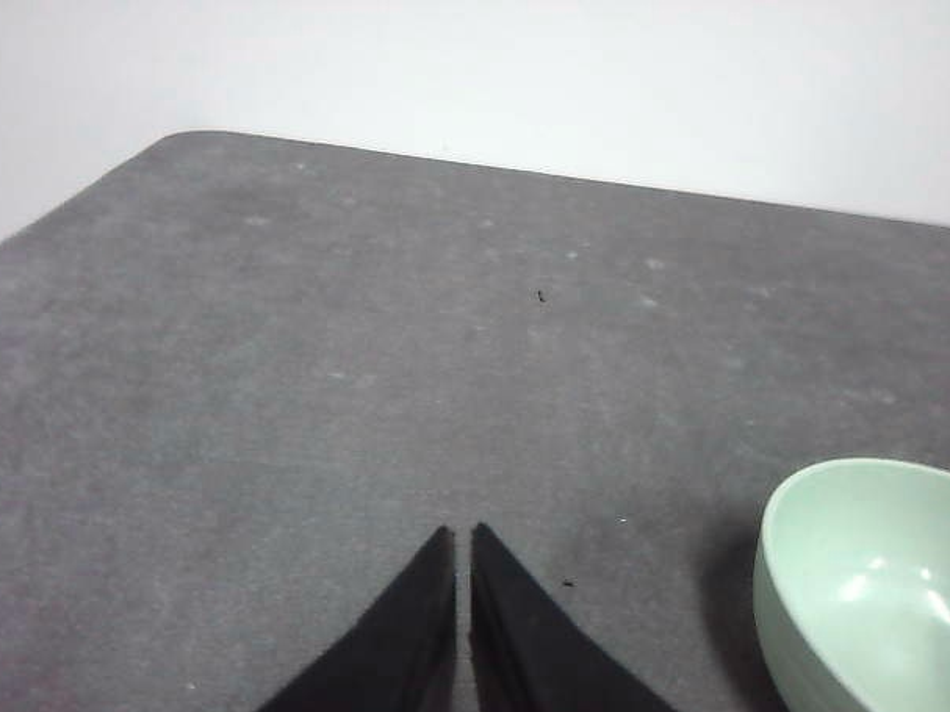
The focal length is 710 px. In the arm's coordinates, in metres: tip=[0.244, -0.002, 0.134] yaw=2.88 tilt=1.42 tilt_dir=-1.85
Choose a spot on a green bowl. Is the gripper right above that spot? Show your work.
Green bowl: pixel (866, 603)
Where the gripper would land: below the image
Offset right in the image ≈ 0.168 m
Offset up in the image ≈ 0.106 m
Image right, in the arm's axes = (cos(yaw), sin(yaw)) = (cos(2.88), sin(2.88)) = (-0.966, 0.259)
Image up, in the arm's axes = (-sin(yaw), cos(yaw)) = (-0.259, -0.966)
Move = offset right × image right + offset up × image up = 0.168 × (-0.966, 0.259) + 0.106 × (-0.259, -0.966) = (-0.190, -0.059) m
Target = tip + move = (0.244, -0.002) + (-0.190, -0.059) = (0.054, -0.061) m
Distance to move = √((-0.190)² + (-0.059)²) = 0.199 m
Lined up (within 0.02 m)? 0.199 ≥ 0.02, so no
